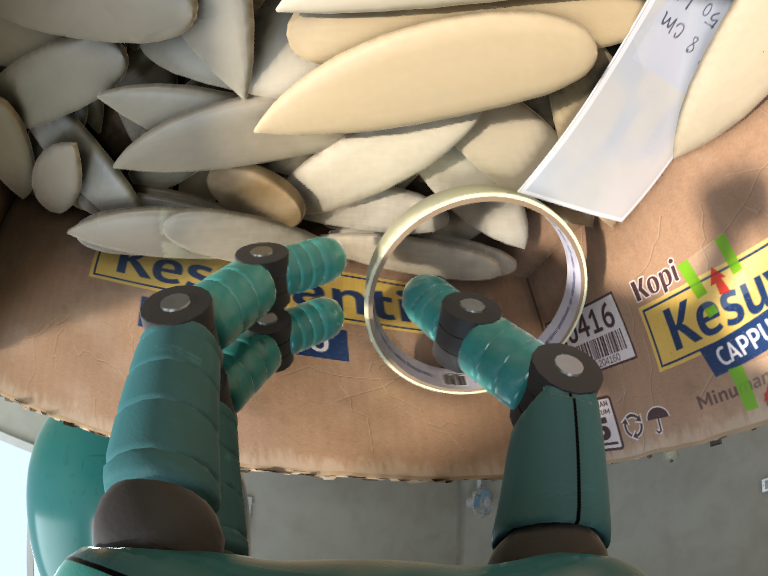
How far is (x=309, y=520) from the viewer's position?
204.7 cm

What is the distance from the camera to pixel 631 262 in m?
0.122

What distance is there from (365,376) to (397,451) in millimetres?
33

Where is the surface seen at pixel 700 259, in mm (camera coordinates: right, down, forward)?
(108, -10, 93)

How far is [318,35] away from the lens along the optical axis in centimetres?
6.7

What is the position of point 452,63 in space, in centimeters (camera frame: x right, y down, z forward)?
(1.5, -4.8, 6.8)

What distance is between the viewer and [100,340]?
120mm

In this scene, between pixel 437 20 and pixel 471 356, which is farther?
pixel 471 356

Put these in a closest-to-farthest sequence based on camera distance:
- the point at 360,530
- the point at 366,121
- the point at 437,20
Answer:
the point at 437,20 → the point at 366,121 → the point at 360,530

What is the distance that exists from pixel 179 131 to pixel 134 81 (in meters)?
0.029

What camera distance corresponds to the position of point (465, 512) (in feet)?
9.217

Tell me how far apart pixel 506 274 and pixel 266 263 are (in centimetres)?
11.5

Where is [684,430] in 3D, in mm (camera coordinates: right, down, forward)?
(114, 54, 100)

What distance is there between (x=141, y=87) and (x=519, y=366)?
0.123 metres

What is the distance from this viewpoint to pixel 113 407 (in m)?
0.113

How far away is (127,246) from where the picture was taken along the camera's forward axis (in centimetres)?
11.9

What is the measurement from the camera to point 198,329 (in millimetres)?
68

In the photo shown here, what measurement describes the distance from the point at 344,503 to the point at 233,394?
8.612 ft

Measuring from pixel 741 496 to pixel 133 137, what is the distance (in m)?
2.807

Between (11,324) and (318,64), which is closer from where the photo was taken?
(318,64)

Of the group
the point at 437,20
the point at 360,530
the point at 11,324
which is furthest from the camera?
the point at 360,530

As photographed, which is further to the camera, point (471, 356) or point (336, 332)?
point (336, 332)

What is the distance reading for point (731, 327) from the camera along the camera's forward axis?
0.271 feet
